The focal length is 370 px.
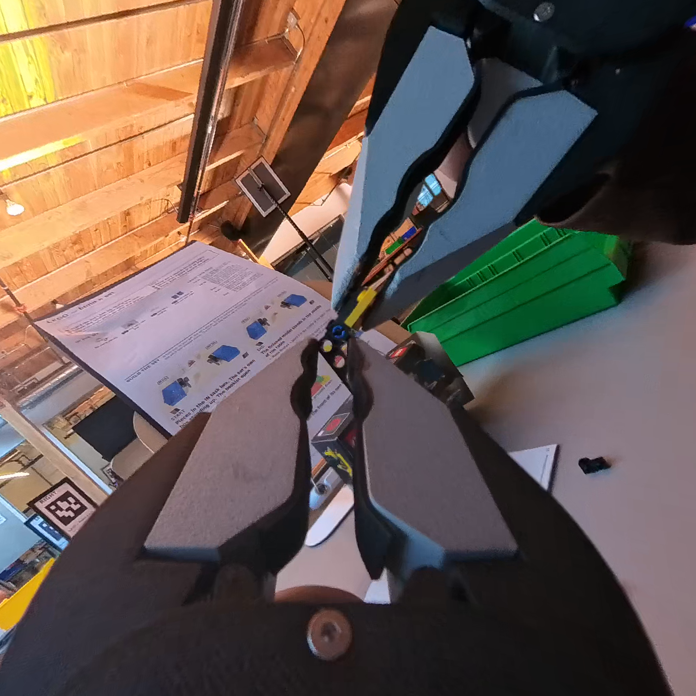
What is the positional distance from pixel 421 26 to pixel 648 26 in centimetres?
6.8

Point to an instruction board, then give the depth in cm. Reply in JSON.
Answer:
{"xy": [188, 330], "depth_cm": 48.0}

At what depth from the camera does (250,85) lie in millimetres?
4769

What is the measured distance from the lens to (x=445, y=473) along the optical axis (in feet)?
0.25

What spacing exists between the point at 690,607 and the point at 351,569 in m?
0.25

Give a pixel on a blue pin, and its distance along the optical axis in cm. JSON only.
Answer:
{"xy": [338, 331], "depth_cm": 14.4}

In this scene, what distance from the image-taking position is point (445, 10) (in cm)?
13.7

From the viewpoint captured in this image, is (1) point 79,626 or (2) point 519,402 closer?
(1) point 79,626

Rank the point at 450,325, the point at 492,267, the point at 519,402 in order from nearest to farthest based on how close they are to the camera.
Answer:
1. the point at 519,402
2. the point at 450,325
3. the point at 492,267

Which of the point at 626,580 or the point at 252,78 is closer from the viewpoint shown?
the point at 626,580

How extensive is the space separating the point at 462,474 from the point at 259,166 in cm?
286.4

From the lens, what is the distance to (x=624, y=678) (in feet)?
0.15

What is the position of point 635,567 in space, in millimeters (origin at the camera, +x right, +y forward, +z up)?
(153, 194, -117)

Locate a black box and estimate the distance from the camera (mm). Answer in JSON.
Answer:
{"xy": [334, 440], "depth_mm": 298}

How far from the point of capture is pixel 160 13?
121.63 inches

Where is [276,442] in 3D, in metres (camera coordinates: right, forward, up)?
(-0.016, 0.083, -0.022)

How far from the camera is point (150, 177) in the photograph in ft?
15.01

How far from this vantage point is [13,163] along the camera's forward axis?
2816 mm

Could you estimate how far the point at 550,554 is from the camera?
62 mm

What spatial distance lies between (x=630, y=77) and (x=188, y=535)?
17.8 centimetres
